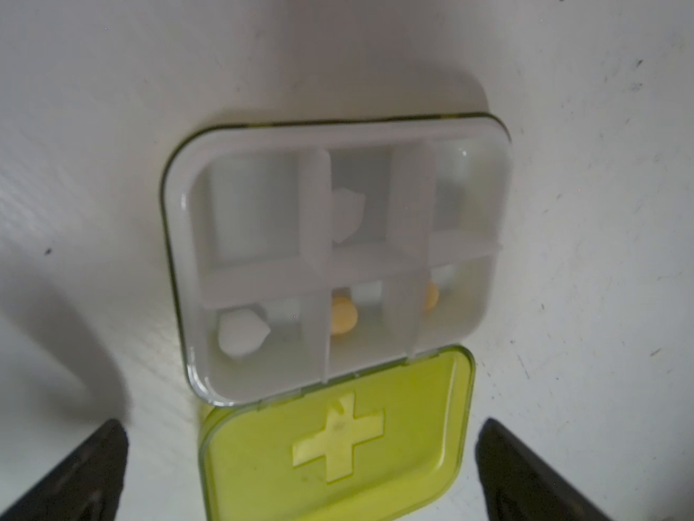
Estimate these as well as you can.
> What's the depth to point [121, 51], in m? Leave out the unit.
0.066
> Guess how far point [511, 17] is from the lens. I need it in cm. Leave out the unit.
10.7
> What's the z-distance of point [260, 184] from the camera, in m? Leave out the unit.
0.091
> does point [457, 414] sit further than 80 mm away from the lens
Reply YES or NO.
YES.
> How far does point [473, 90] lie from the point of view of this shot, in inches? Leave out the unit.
4.3
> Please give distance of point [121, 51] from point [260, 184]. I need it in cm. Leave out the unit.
4.1
